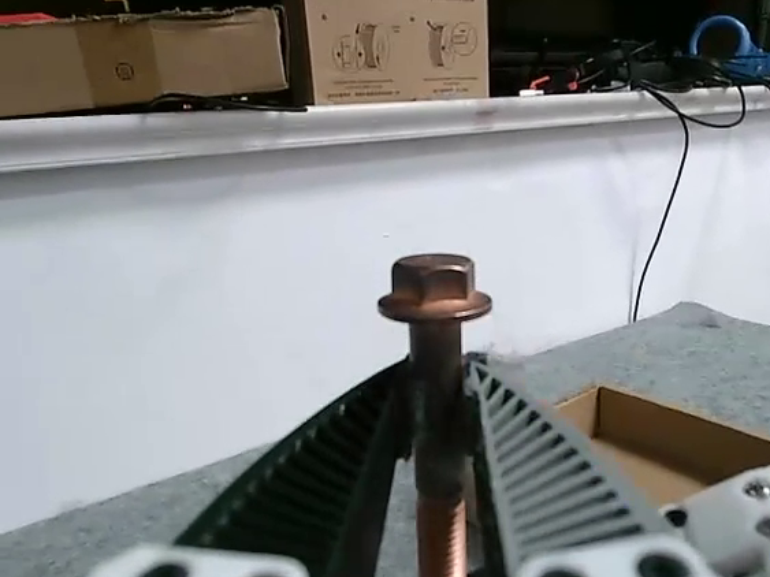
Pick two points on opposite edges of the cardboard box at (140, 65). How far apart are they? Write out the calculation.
Real size ≈ 5.5 cm
Edge pixels: (137, 16), (143, 102)
Size in the image = √((143 − 137)² + (102 − 16)²) = 86 px
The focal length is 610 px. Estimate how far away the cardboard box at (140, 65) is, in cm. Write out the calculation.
Distance = focal length × real size ÷ size in the image = 610 × 5.5 ÷ 86 = 39.0 cm
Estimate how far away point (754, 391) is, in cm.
54.4
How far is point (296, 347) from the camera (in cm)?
52.2
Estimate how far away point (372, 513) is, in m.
0.104
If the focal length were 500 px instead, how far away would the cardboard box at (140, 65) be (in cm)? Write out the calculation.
Distance = focal length × real size ÷ size in the image = 500 × 5.5 ÷ 86 = 32.0 cm
